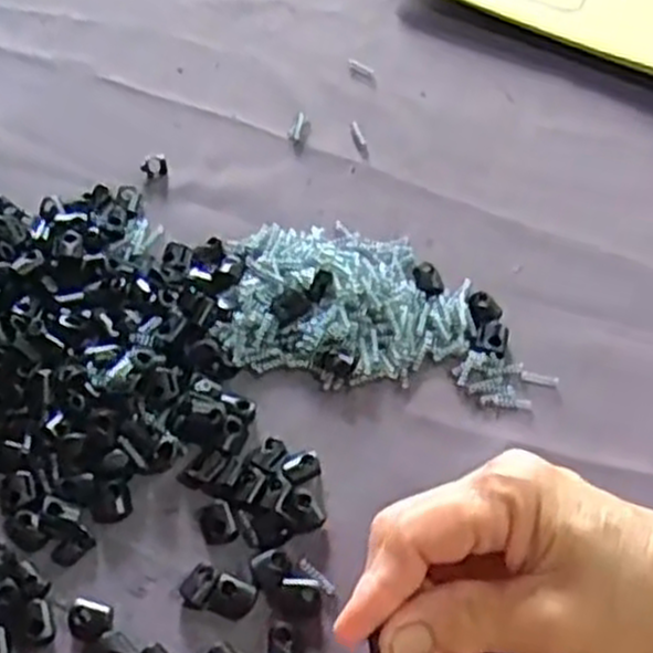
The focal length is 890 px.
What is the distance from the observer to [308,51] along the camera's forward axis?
0.477 metres

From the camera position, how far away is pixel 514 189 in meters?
0.433

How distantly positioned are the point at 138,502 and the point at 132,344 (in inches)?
2.59

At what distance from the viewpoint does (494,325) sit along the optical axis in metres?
0.383

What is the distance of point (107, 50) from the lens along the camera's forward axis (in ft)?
1.559

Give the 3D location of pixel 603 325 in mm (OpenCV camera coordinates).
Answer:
(123, 0, 398)

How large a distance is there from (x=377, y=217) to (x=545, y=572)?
0.201 meters

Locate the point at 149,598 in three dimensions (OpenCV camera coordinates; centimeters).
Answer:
(-6.5, 10.0, 32.6)

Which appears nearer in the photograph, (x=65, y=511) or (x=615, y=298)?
(x=65, y=511)

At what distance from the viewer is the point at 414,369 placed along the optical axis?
0.380m

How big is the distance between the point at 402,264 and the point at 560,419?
0.312ft

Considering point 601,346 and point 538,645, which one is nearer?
point 538,645

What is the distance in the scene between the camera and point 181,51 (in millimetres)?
478

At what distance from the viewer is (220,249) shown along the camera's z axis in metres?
0.398

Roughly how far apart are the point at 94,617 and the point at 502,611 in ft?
0.473

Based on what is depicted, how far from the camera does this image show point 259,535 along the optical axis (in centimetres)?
33.8

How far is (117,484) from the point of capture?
1.130 ft

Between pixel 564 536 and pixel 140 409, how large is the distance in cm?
17.2

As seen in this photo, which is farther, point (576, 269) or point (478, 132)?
point (478, 132)

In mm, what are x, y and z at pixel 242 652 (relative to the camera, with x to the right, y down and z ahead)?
(-30, 115, 314)

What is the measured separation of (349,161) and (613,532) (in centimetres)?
23.3

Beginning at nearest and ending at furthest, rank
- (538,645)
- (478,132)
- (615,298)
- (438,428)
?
(538,645), (438,428), (615,298), (478,132)

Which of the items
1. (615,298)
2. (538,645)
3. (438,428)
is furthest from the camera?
(615,298)
